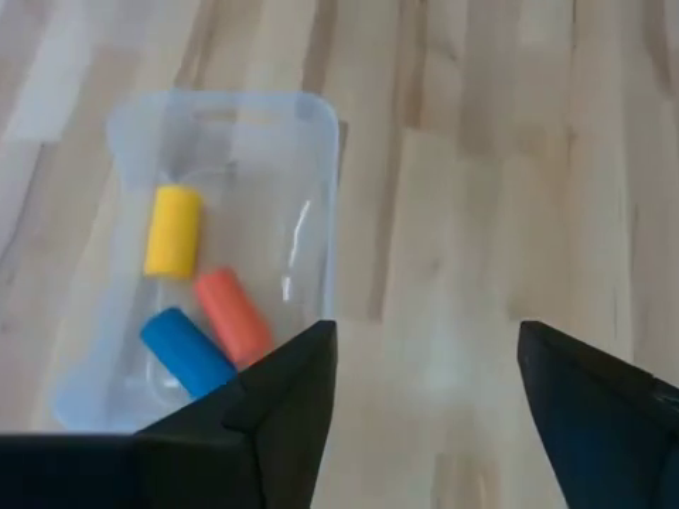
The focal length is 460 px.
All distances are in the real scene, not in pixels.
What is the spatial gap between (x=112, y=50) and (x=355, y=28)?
19.5 centimetres

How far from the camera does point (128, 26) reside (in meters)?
0.392

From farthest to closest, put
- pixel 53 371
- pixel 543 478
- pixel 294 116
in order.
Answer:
pixel 294 116 → pixel 53 371 → pixel 543 478

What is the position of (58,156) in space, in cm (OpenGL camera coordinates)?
(-20.5, 7.2, -35.9)

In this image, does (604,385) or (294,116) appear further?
(294,116)

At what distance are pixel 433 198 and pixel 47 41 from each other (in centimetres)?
33.2

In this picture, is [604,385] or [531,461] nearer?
[604,385]

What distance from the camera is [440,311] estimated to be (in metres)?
0.309

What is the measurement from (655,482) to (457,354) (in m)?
0.250

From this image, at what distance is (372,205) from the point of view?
33.4 cm

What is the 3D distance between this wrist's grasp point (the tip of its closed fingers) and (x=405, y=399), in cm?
20.2

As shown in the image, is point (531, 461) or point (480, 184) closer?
point (531, 461)

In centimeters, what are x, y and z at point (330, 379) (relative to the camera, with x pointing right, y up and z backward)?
(-0.2, -2.7, -9.8)

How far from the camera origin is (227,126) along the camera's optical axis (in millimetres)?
359

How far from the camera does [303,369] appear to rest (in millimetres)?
80

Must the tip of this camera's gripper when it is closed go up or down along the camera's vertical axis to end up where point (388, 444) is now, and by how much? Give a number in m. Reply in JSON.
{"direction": "down", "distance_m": 0.101}

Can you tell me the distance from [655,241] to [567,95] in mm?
135

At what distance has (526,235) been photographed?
32.1 centimetres

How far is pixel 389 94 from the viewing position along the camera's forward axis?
1.186 ft

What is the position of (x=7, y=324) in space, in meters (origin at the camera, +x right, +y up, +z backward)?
(-0.216, -0.046, -0.323)

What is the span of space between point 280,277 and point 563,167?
228 mm

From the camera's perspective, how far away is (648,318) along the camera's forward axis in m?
0.299

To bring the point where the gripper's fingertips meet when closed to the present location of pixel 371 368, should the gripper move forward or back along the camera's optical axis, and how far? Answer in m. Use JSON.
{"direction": "forward", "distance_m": 0.193}

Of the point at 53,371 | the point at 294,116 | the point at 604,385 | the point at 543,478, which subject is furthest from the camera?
the point at 294,116

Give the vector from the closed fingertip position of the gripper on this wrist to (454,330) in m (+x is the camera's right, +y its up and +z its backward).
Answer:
(0.057, -0.031, -0.198)

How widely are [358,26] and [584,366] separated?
1.228 feet

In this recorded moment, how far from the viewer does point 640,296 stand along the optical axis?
0.304m
